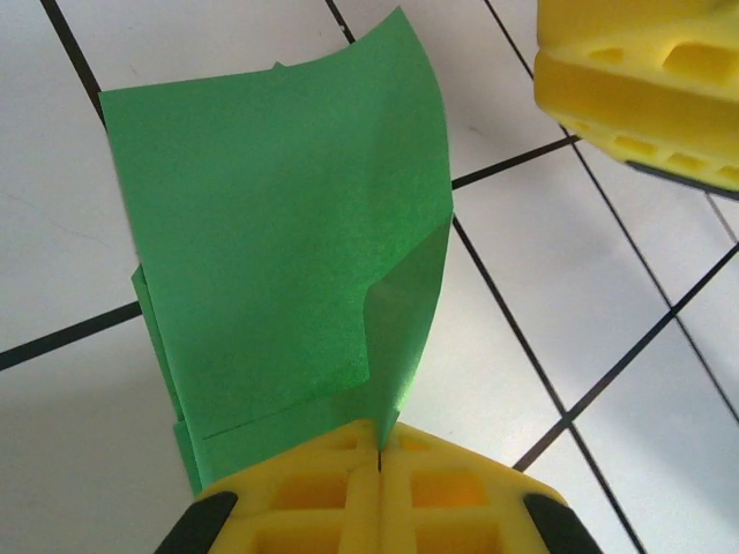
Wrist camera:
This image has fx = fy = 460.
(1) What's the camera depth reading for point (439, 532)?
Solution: roughly 5.8 cm
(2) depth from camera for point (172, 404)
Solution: roughly 11.5 cm
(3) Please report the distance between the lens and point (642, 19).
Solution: roughly 6.8 cm
